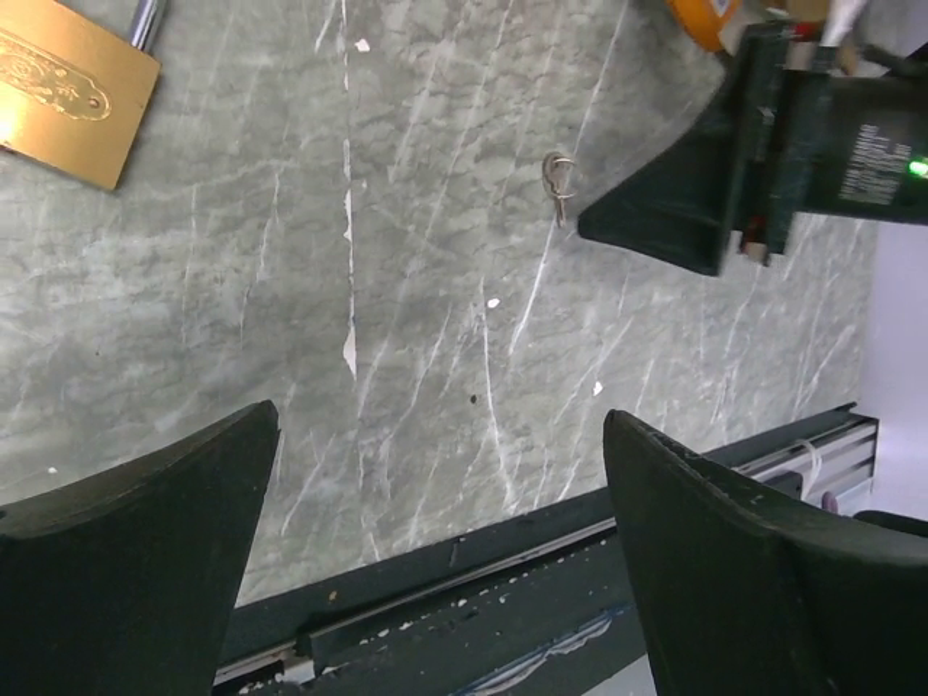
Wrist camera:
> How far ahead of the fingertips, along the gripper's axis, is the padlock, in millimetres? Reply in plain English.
The padlock lies ahead of the gripper tips, along the gripper axis, by 104 mm.
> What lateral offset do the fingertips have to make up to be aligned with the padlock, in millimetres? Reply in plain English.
The horizontal offset in the image from the tool tip to the padlock is 124 mm to the left.
